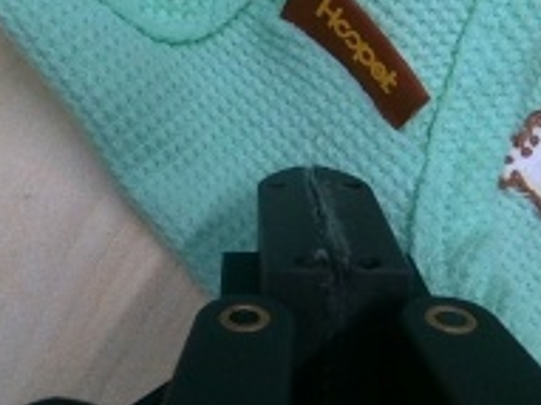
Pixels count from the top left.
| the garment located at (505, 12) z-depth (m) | 0.096 |
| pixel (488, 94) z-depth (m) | 0.096 |
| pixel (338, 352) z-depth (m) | 0.078 |
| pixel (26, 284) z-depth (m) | 0.110 |
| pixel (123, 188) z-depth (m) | 0.106 |
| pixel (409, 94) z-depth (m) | 0.094 |
